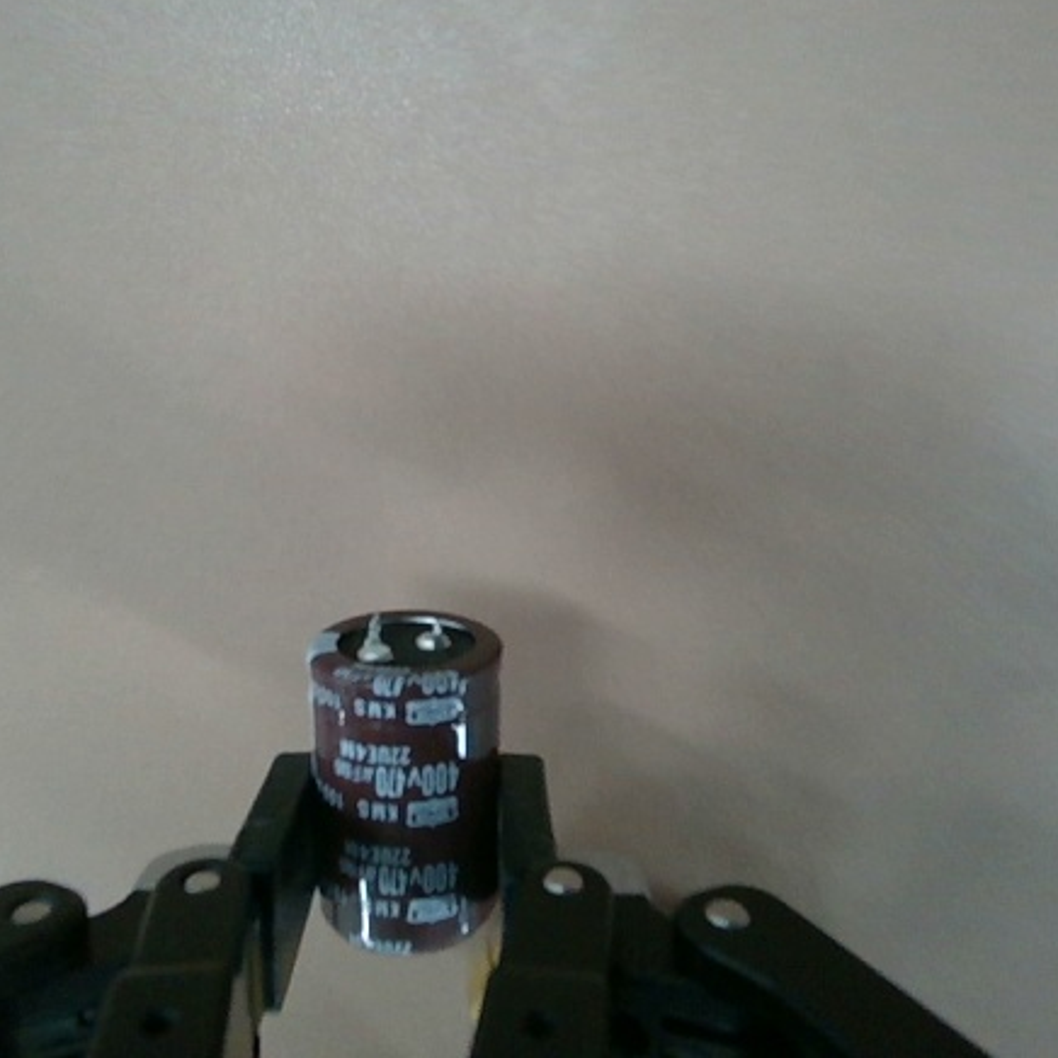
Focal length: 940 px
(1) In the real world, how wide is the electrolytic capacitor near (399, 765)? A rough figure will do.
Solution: 3 cm
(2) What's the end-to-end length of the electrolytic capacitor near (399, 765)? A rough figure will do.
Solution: 5 cm
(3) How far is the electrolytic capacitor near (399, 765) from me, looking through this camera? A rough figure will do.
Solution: 14 cm
